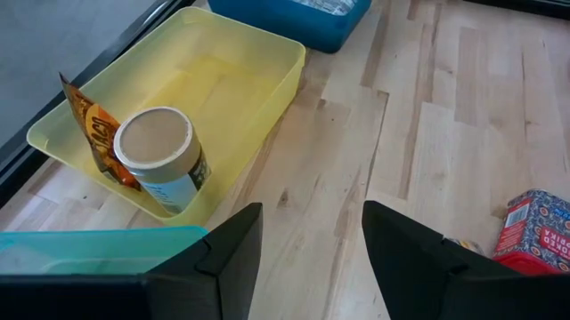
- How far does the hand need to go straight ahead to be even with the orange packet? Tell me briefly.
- 16.1 centimetres or so.
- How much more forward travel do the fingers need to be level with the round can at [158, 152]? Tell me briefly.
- Around 10.4 centimetres to go.
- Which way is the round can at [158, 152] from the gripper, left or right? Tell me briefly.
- Looks like left.
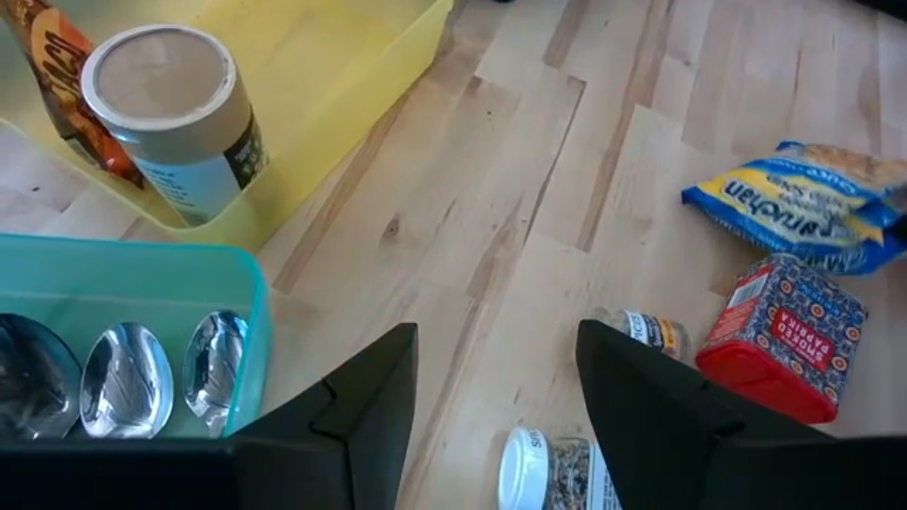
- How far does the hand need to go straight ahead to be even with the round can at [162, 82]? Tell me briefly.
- 10.5 centimetres or so.
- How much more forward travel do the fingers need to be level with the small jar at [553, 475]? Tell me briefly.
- Around 7.1 centimetres to go.
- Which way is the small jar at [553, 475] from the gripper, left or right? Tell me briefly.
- Looks like right.
